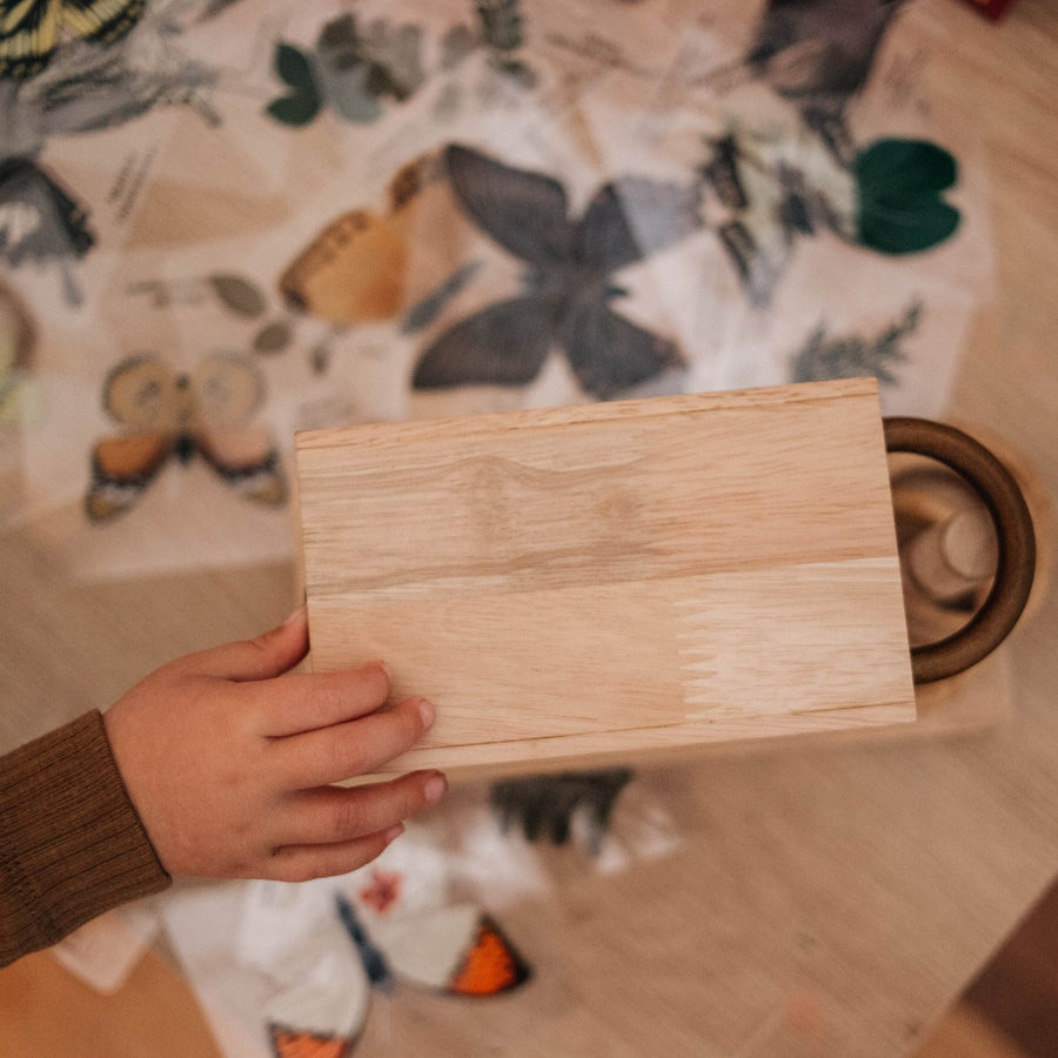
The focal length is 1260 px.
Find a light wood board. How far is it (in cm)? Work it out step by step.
Pixel: (613, 573)
Edge pixels: (307, 573), (895, 573)
Size in pixels = 895 − 307 = 588 px
True size ≈ 18.3 cm
Depth = focal length × true size / size in pixels = 1260 × 18.3 / 588 = 39.2 cm
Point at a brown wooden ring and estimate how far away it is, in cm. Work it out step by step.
Pixel: (1005, 536)
Edge pixels: (961, 430), (986, 654)
Size in pixels = √((986 − 961)² + (654 − 430)²) = 225 px
True size ≈ 7.2 cm
Depth = focal length × true size / size in pixels = 1260 × 7.2 / 225 = 40.3 cm
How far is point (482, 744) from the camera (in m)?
0.390
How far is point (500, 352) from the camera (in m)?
0.558
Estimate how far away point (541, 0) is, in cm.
57.1
